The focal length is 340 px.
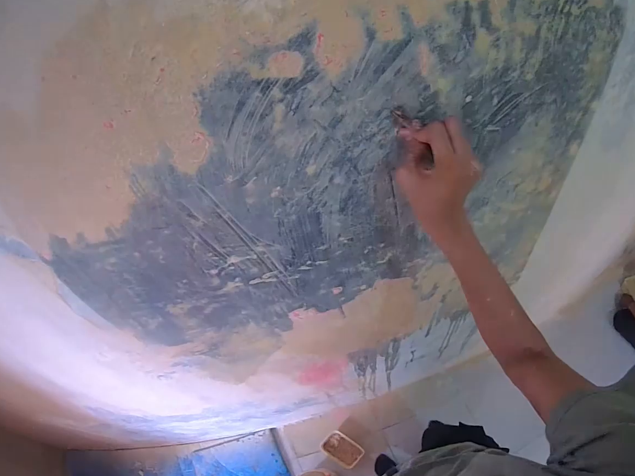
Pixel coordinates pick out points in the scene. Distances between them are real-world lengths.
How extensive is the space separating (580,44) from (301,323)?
640 millimetres

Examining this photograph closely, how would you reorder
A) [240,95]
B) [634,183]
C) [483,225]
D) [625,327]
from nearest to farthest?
[240,95]
[483,225]
[634,183]
[625,327]

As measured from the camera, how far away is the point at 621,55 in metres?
0.29

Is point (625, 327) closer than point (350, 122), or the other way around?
point (350, 122)

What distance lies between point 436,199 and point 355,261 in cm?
20.7

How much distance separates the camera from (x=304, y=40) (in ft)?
0.80

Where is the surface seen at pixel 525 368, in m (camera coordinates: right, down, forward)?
(0.251, 0.169, 0.338)

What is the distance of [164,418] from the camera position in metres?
0.97

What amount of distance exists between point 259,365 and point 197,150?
574 millimetres

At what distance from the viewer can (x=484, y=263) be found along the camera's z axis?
1.199 feet

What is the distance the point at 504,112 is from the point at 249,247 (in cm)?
36.6

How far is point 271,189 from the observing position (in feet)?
1.19

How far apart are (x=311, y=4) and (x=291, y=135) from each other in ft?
0.43

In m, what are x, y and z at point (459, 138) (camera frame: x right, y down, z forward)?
(0.139, -0.099, 0.304)

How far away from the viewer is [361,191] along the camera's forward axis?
402 millimetres

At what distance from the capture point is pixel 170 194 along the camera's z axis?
33.1 cm

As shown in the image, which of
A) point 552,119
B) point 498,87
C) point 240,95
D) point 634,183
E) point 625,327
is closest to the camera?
point 240,95

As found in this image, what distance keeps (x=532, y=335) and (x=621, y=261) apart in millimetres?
1749

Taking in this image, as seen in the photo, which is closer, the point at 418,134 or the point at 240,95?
the point at 240,95

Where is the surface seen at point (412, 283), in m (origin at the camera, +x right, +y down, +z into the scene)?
(0.176, 0.087, 0.613)

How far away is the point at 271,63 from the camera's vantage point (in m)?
0.26

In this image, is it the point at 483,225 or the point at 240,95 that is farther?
the point at 483,225

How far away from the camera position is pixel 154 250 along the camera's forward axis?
1.268 feet
